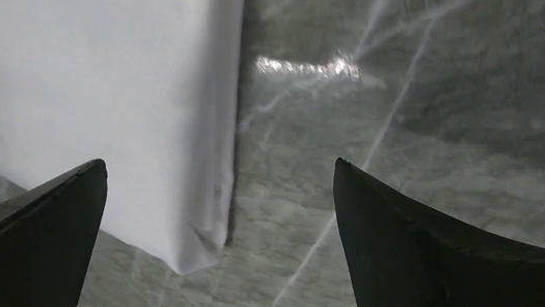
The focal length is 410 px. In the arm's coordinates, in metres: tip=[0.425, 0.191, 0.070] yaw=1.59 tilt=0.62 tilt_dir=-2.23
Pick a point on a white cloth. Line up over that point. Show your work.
White cloth: pixel (70, 3)
Where the gripper would land: (274, 113)
Error right in the image ≈ -0.090 m
Error up in the image ≈ 0.047 m
Image right, in the arm's axes = (cos(yaw), sin(yaw)) = (cos(1.59), sin(1.59)) = (-0.019, 1.000)
Image up, in the arm's axes = (-sin(yaw), cos(yaw)) = (-1.000, -0.019)
Move = error right × image right + error up × image up = -0.090 × (-0.019, 1.000) + 0.047 × (-1.000, -0.019) = (-0.045, -0.091) m
Goal = tip + move = (0.425, 0.191) + (-0.045, -0.091) = (0.380, 0.100) m
Length of the move = √((-0.045)² + (-0.091)²) = 0.102 m
Lined up to begin with (within 0.02 m)? 0.102 ≥ 0.02, so no
